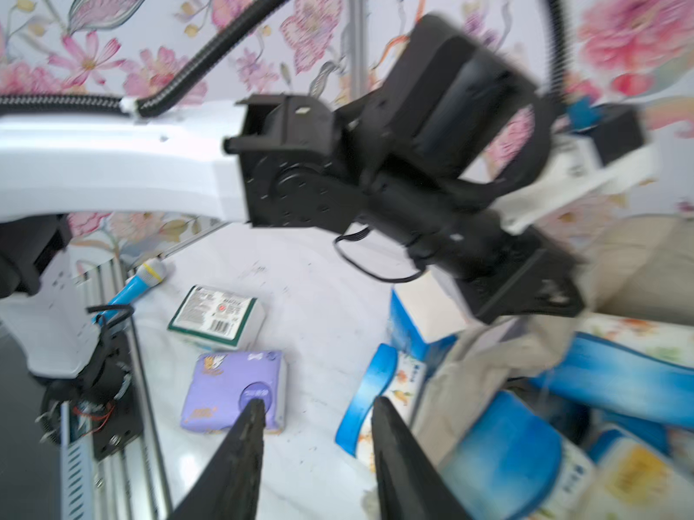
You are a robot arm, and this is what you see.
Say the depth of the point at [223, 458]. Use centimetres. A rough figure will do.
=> That's 7 cm.
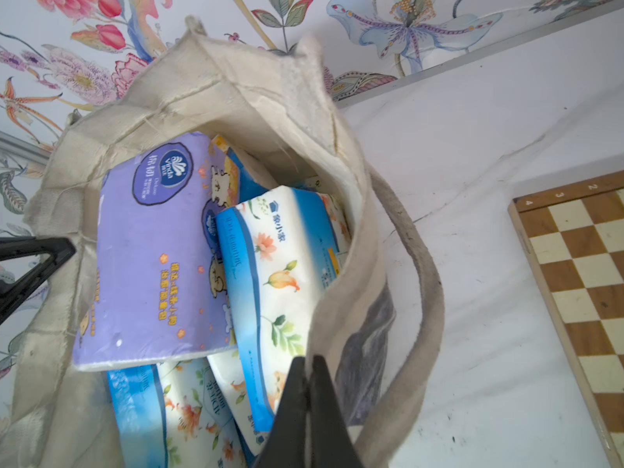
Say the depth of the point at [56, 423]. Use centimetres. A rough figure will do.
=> That's 19 cm.
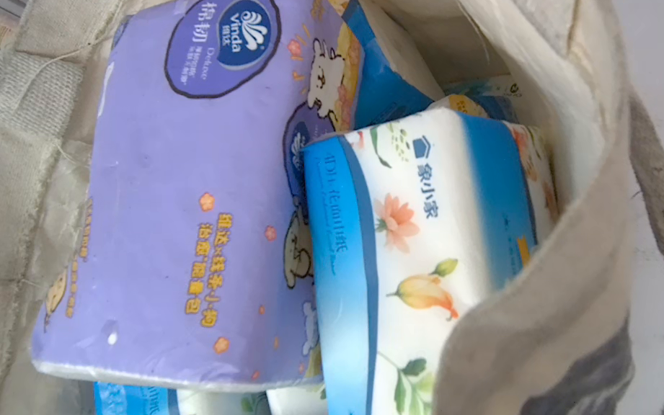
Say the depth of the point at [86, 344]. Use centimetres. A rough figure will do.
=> That's 18 cm.
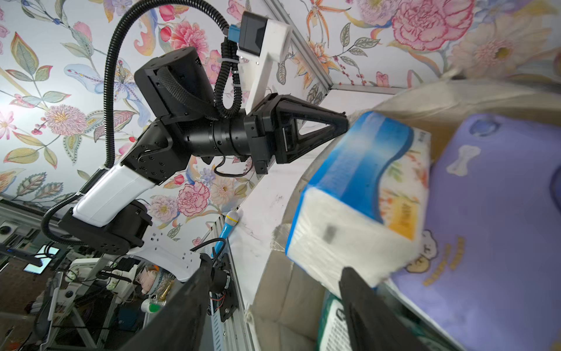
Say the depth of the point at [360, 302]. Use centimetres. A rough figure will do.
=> That's 8 cm.
